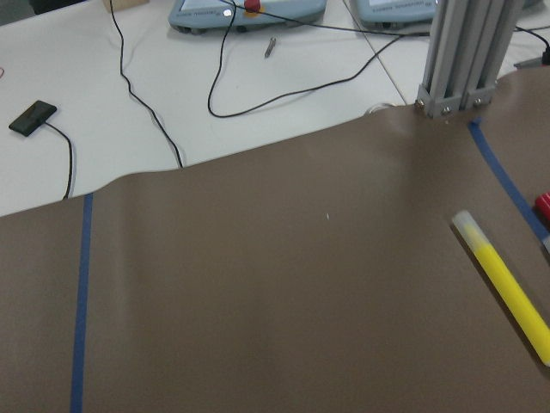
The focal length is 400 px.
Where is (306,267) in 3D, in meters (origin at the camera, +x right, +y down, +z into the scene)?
(0.027, 0.050, 0.340)

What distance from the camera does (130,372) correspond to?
328mm

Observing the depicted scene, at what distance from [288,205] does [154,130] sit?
285 millimetres

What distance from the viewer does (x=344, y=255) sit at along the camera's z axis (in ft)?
1.112

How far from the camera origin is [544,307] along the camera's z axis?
29.8 centimetres

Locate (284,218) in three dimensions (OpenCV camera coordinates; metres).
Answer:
(0.009, 0.009, 0.362)

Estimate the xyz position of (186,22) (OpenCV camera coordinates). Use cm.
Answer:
(-13.9, -28.9, 62.3)

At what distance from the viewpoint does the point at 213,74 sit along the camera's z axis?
597 millimetres

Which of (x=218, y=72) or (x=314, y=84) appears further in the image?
(x=218, y=72)

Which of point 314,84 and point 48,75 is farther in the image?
point 48,75

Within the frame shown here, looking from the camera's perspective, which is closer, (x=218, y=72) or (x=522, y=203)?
(x=522, y=203)

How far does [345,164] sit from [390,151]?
1.72 inches

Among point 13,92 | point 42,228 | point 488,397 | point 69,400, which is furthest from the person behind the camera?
point 13,92

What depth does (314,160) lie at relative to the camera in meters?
0.382

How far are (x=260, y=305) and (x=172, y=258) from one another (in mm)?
94

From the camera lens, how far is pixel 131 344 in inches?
13.29

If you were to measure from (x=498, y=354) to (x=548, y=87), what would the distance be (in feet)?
0.831

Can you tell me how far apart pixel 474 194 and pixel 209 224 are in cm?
23.6

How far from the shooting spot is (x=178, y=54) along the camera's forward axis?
2.068ft

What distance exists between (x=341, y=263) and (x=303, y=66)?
0.347m

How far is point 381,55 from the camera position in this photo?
551 millimetres

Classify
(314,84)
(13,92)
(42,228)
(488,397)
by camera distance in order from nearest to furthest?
(488,397) → (42,228) → (314,84) → (13,92)

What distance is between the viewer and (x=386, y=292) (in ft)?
1.053
